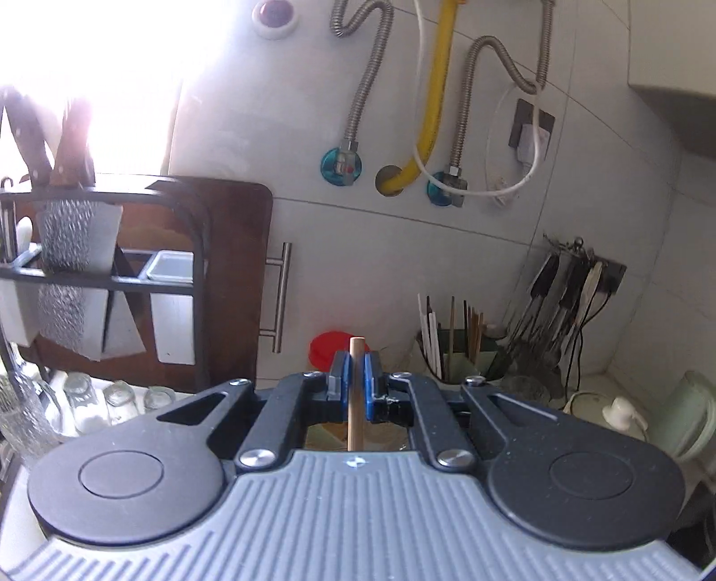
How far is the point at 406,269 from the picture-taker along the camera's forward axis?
525 mm

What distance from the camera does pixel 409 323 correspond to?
565 mm

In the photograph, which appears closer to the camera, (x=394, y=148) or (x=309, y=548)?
(x=309, y=548)

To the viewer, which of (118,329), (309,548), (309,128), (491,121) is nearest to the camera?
(309,548)

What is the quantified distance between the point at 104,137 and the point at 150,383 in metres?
0.356

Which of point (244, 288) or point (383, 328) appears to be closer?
point (244, 288)

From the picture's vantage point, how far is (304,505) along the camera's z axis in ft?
0.152

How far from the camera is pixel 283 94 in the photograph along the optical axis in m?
0.378

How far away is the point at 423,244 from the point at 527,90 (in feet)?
0.938

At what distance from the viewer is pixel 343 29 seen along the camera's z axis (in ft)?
1.082

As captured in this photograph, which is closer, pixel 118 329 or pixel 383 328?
pixel 118 329

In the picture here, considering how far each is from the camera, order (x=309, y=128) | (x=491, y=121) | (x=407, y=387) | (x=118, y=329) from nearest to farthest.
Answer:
1. (x=407, y=387)
2. (x=118, y=329)
3. (x=309, y=128)
4. (x=491, y=121)

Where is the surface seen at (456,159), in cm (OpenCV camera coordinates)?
(14.0, -17.4, 44.3)

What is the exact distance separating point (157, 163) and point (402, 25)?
385 mm

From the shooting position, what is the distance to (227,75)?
1.145 feet

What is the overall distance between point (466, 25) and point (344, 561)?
0.580m

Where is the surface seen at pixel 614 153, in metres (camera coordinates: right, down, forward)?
(0.571, -0.286, 0.544)

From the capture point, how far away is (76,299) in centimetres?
25.5

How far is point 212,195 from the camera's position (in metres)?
0.389

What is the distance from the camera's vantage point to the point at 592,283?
0.475m

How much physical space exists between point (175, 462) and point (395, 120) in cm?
46.2

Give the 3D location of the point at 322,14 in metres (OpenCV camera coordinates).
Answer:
(-0.046, -0.352, 0.337)

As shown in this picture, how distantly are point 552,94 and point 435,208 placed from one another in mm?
323
